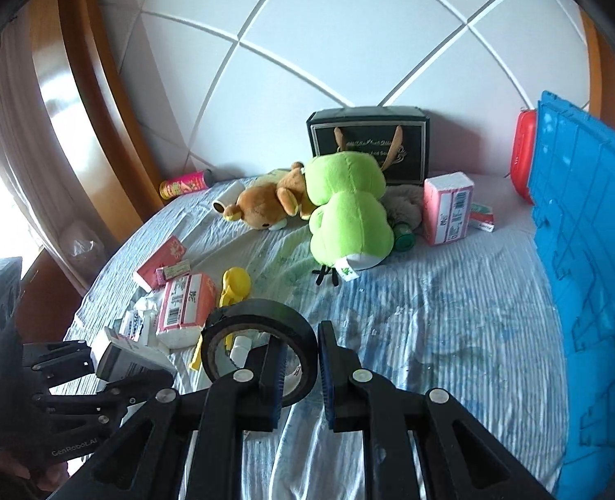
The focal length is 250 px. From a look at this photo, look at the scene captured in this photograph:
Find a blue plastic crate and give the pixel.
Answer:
(579,297)

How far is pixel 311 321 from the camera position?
35.6cm

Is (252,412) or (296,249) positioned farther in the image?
(296,249)

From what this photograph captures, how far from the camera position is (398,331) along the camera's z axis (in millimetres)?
324

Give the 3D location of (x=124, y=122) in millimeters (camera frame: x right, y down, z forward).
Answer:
(-598, -434, 593)

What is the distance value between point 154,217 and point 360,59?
0.785 metres

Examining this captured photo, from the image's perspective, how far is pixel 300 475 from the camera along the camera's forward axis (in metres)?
0.200

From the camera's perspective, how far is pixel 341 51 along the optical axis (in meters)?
0.483

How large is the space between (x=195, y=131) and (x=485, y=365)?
93.7cm

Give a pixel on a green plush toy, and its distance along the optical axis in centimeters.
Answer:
(349, 215), 36.4 centimeters

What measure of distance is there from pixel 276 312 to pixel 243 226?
496mm

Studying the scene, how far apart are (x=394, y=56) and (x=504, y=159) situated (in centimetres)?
42.9

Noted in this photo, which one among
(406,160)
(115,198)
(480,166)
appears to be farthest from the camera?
(115,198)

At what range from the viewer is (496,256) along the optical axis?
374 millimetres

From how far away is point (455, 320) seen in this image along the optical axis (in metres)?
0.312

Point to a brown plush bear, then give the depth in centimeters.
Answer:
(267, 207), 47.5 centimeters

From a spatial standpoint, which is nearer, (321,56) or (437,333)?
(437,333)

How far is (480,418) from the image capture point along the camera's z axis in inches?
7.94

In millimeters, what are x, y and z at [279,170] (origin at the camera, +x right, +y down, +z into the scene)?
(-85, -242, 745)

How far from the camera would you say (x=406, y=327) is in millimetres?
324

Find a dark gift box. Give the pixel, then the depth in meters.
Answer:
(368, 143), 0.524 meters
